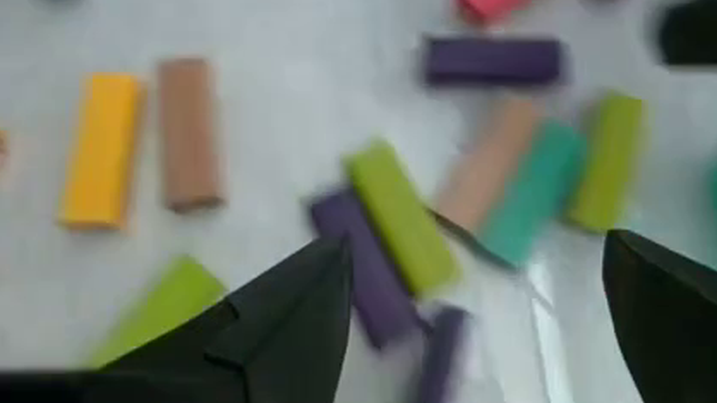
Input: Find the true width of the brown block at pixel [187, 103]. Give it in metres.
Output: 0.024
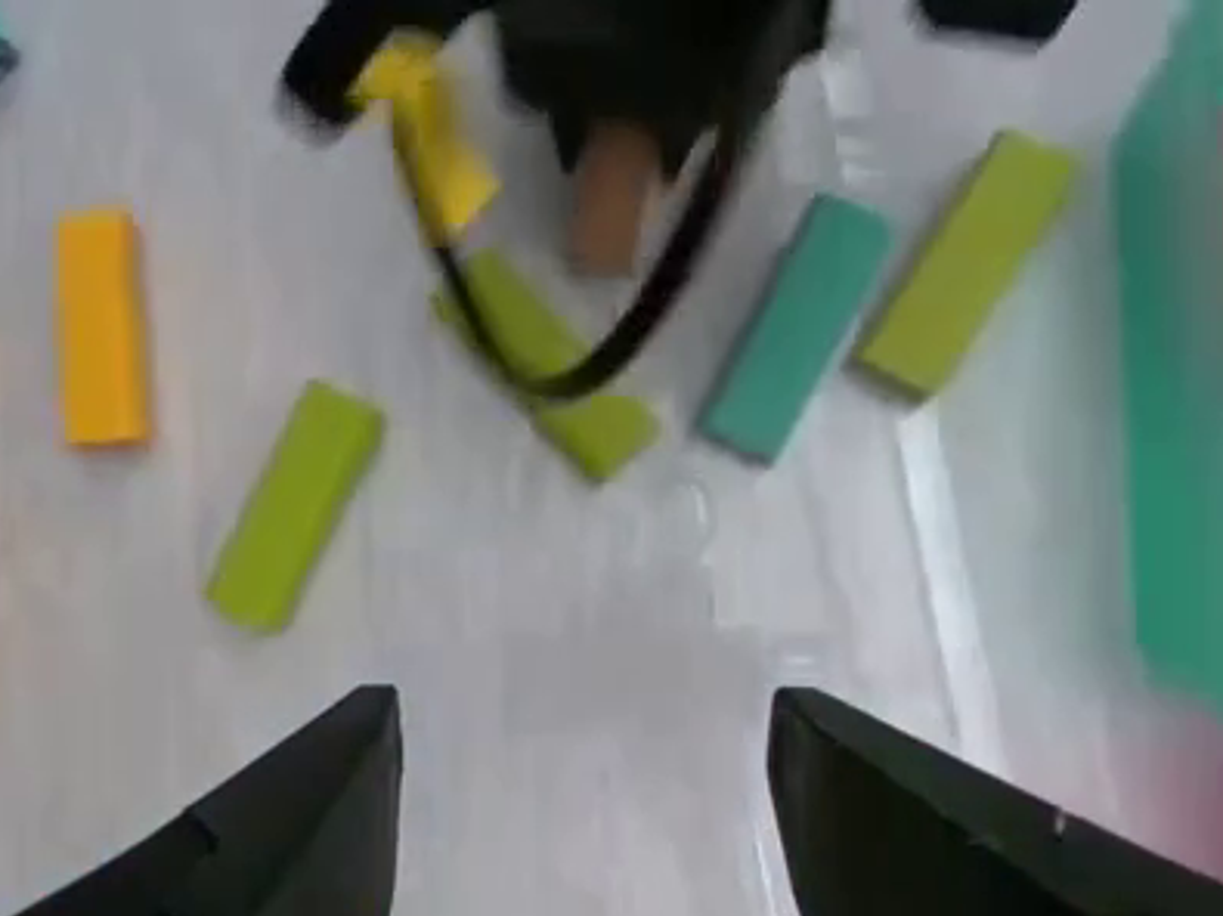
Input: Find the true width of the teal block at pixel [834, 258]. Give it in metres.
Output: 0.025
